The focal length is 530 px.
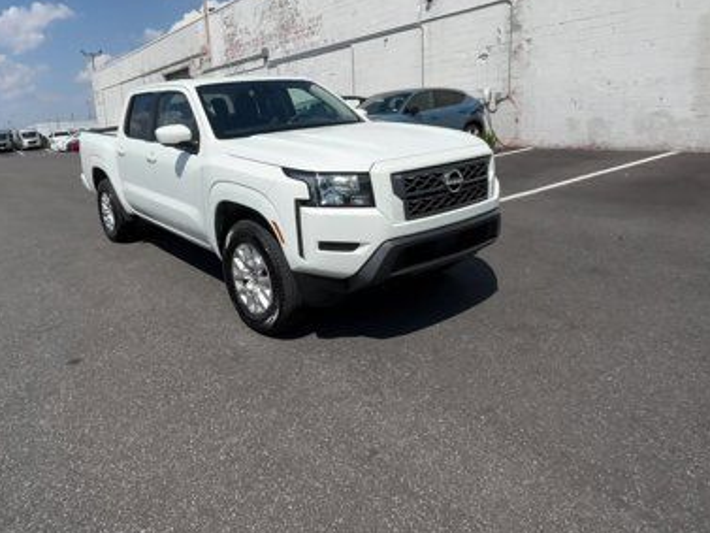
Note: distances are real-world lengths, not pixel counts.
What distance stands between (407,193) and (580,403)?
1.43 meters

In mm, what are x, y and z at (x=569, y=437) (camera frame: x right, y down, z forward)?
(958, 774, 2771)

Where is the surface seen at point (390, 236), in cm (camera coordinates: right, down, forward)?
(19, -19, 325)

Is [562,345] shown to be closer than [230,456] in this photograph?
No

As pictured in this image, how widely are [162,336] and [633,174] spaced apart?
8.43 metres

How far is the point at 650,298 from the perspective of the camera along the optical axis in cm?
439

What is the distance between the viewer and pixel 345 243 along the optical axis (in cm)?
322

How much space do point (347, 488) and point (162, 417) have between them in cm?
109

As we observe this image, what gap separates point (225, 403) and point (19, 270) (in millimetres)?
3892

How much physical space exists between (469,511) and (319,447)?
703 mm

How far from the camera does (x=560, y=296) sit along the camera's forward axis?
14.5ft

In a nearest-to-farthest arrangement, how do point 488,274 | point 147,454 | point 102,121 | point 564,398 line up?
point 147,454
point 564,398
point 488,274
point 102,121

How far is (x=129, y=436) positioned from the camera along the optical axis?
8.71 ft

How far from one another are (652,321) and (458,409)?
182 cm

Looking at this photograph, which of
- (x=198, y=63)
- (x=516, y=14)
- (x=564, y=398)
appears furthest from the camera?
(x=198, y=63)

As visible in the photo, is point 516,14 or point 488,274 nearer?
point 488,274

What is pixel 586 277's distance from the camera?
4.83 meters

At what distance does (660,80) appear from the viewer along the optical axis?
1135cm

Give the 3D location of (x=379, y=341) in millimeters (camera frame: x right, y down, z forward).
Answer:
(131, 479, 3654)

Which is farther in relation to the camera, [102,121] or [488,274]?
[102,121]

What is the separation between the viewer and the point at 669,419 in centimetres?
293

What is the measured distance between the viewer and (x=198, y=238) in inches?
169

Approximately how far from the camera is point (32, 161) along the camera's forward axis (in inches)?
984
